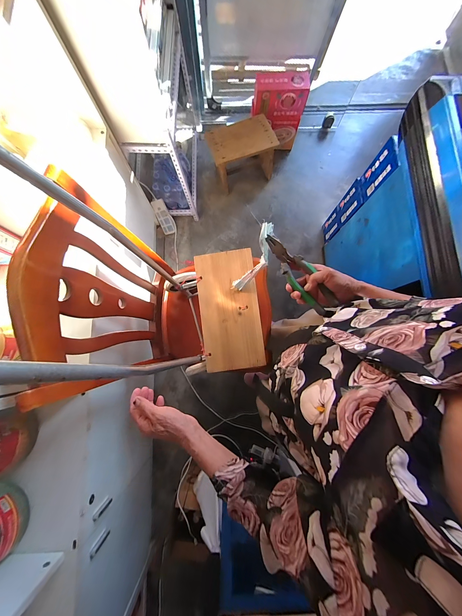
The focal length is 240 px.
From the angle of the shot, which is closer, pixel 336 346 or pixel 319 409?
pixel 319 409

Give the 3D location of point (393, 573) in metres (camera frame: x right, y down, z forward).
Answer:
(0.104, 0.170, 0.150)

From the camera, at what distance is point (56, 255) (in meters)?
0.454

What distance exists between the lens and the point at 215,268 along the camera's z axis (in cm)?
70.8

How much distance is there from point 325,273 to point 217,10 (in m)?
1.431

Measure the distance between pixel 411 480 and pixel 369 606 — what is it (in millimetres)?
84

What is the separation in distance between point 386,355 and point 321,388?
76 mm

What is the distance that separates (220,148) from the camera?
118.9 centimetres

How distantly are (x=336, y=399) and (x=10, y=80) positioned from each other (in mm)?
1042

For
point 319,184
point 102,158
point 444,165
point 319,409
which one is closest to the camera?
point 319,409

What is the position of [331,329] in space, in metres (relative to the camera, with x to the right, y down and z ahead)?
(0.146, 0.031, 0.342)

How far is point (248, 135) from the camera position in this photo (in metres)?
1.200

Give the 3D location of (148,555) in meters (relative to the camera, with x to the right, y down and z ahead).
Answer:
(-0.389, 1.162, 1.105)

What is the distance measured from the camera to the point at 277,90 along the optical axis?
116.8 cm

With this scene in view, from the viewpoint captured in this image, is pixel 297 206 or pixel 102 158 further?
pixel 297 206

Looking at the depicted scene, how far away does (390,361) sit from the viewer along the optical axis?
227mm

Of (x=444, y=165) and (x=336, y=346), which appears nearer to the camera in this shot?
(x=336, y=346)

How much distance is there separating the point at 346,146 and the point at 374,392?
183.7cm

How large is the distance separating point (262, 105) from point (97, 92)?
2.764 feet

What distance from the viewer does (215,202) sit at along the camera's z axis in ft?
5.112

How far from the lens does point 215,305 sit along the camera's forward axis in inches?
27.32

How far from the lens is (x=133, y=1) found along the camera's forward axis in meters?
0.605

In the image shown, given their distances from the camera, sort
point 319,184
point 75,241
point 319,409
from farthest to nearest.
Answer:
point 319,184 > point 75,241 > point 319,409
